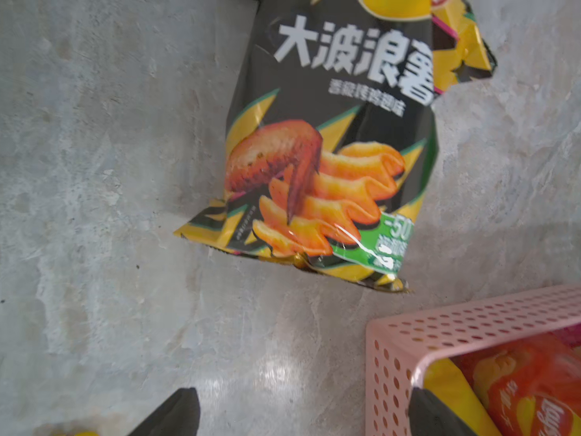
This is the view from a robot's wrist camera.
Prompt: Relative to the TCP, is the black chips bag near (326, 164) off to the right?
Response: yes

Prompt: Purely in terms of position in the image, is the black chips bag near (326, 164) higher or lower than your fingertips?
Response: higher

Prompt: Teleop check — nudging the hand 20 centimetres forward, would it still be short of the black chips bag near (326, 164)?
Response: no

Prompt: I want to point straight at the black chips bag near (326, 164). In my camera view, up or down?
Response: up

